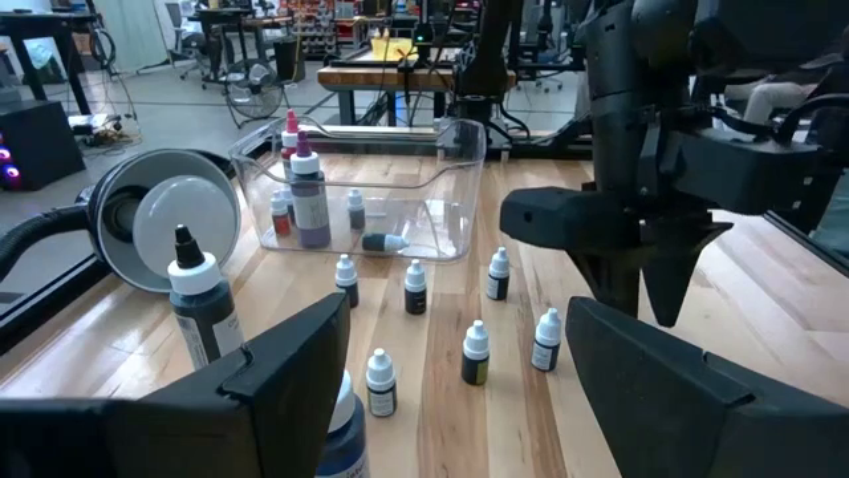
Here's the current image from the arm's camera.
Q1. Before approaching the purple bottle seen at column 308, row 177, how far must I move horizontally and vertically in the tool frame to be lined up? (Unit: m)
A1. left by 0.133 / down by 0.031

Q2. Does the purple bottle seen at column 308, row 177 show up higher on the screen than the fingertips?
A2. yes

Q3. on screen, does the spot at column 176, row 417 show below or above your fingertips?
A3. below

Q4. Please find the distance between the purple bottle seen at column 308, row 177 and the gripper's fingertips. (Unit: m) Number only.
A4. 0.361

